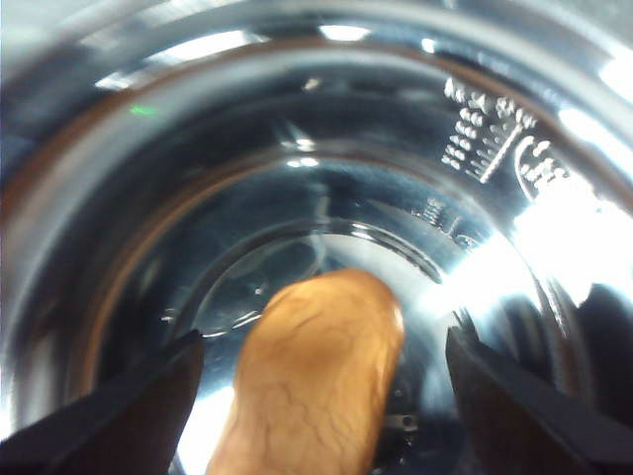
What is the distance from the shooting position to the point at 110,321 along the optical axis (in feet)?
0.588

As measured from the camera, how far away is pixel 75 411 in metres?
0.082

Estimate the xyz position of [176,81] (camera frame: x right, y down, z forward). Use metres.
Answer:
(-0.046, -0.047, 0.138)

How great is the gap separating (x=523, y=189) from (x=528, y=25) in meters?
0.051

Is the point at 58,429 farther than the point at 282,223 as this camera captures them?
No

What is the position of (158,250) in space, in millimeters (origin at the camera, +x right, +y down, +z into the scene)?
(-68, 6, 184)

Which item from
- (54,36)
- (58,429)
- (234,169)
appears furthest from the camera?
(234,169)

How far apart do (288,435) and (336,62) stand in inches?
4.23

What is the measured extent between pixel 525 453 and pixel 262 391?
0.066 metres

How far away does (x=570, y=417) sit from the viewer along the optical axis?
8.0 cm

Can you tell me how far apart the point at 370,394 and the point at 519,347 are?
7.7 centimetres

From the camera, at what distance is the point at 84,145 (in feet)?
0.461

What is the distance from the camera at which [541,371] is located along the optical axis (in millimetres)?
163

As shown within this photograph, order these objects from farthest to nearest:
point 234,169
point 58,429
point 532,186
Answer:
point 234,169, point 532,186, point 58,429

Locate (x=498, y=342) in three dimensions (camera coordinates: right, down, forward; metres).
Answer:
(0.069, 0.042, 0.178)

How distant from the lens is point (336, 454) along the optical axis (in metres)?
0.119

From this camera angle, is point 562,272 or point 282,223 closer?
point 562,272

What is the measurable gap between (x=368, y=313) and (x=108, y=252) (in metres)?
0.104

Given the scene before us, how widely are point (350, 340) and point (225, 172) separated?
0.295ft

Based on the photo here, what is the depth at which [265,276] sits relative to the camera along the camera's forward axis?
0.201 metres

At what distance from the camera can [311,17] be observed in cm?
12.2

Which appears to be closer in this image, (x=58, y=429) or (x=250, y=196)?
(x=58, y=429)

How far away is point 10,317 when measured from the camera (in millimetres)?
146
